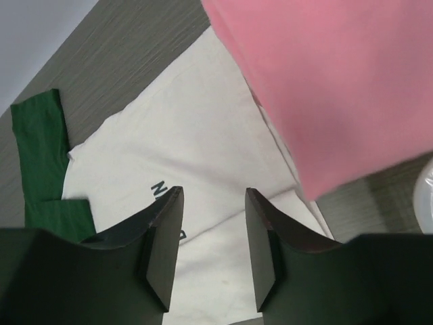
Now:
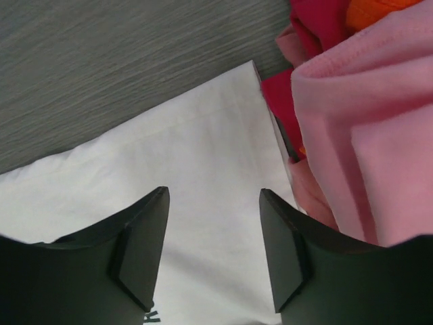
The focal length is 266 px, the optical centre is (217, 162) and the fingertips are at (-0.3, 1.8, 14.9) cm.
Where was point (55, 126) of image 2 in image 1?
[117, 98]
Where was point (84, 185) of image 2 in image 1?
[131, 129]
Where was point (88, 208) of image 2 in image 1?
[133, 145]
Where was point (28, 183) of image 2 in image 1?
[100, 138]
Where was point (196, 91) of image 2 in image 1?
[189, 49]
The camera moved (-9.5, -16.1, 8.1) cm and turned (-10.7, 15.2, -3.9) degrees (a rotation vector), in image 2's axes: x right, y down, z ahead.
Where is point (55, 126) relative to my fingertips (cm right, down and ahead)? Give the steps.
In image 1: (117, 98)
Lens distortion: small
With the camera's turn undone = (117, 98) rotated by (10.7, -15.2, 3.9) degrees = (21, 15)
Disparity in y = 15 - 126 = -111 px
Pixels from centre = 15 - 162 = -147 px
Depth = (focal length · move down - pixels from centre · move ahead) / disparity = (266 · (-16.1) - (-147) · 8.1) / (-111) = (-4282.6 - (-1190.7)) / (-111) = -3091.9 / (-111) = 27.9 cm
Right of the camera ≈ -17.2 cm
Down from the camera ≈ -3.8 cm
From the fingertips = (right, down, depth) - fingertips = (-17.2, -3.8, 27.9) - (-0.3, 1.8, 14.9) = (-16.9, -5.6, 13.0) cm
Between the fingers? no
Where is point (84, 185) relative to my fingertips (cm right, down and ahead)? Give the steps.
In image 1: (131, 129)
Lens distortion: small
With the camera's turn undone = (131, 129) rotated by (10.7, -15.2, 3.9) degrees = (42, 58)
Disparity in y = 58 - 185 = -127 px
Pixels from centre = 58 - 162 = -104 px
Depth = (focal length · move down - pixels from centre · move ahead) / disparity = (266 · (-16.1) - (-104) · 8.1) / (-127) = (-4282.6 - (-842.4)) / (-127) = -3440.2 / (-127) = 27.1 cm
Right of the camera ≈ -13.7 cm
Down from the camera ≈ 2.4 cm
From the fingertips = (right, down, depth) - fingertips = (-13.7, 2.4, 27.1) - (-0.3, 1.8, 14.9) = (-13.4, 0.6, 12.2) cm
Between the fingers? no
